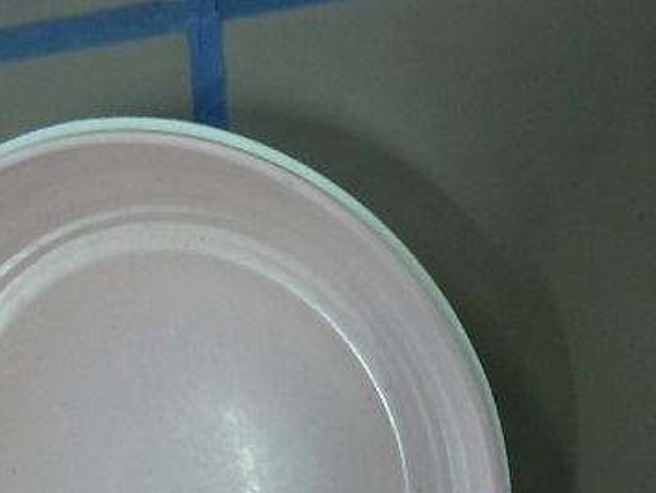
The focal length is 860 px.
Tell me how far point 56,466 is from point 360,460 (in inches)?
3.97

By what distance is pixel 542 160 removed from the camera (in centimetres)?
24.0

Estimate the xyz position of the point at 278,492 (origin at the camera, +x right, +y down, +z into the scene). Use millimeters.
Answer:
(-15, 75, 262)

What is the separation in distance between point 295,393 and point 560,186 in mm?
99

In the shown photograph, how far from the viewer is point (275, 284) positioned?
252 mm

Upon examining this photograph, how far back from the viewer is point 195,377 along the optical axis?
26.8cm

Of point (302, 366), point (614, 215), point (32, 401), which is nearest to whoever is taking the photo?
point (614, 215)

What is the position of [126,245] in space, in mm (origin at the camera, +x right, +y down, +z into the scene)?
(-59, 0, 263)

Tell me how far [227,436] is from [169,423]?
0.019 m

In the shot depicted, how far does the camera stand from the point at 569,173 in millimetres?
238

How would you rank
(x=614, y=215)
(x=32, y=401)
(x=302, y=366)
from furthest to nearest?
1. (x=32, y=401)
2. (x=302, y=366)
3. (x=614, y=215)

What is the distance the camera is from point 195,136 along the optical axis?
0.225 m

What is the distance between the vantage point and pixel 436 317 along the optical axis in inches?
8.68

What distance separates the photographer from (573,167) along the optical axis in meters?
0.237

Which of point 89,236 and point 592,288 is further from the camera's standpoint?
point 89,236

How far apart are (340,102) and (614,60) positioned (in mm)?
79

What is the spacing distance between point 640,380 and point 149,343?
0.484 feet

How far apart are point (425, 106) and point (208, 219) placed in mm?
70

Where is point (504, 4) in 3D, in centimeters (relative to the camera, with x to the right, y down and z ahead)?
(5.0, -6.8, 24.0)

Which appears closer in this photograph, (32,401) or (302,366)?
(302,366)

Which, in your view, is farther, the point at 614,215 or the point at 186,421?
the point at 186,421

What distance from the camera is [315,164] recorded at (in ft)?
0.851

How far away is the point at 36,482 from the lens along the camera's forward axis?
0.940 ft
